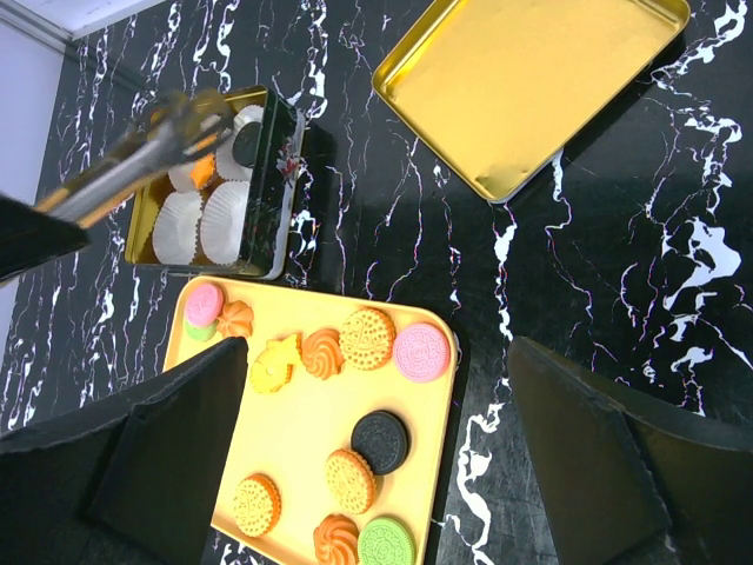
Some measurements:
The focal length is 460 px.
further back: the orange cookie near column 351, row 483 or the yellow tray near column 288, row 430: yellow tray
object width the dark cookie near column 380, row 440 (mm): 44
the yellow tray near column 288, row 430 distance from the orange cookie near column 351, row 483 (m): 0.09
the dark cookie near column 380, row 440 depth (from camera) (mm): 340
